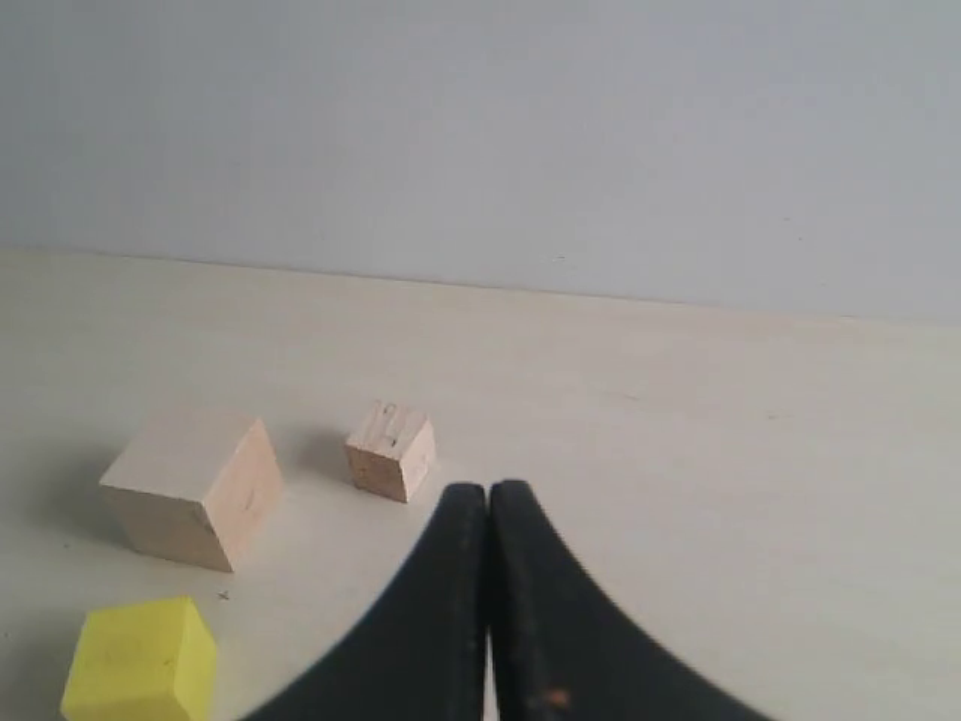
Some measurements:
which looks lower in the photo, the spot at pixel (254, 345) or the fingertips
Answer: The fingertips are lower in the photo.
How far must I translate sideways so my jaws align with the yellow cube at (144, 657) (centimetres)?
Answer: Maybe 18.4 centimetres left.
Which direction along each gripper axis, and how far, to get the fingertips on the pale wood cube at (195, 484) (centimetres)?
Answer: Move the gripper 18.2 centimetres left, 18.8 centimetres down and 32.0 centimetres forward.
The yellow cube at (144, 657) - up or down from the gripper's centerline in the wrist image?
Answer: Down, toward the yellow cube at (144, 657).
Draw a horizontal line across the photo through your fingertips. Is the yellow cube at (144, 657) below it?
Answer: Yes.
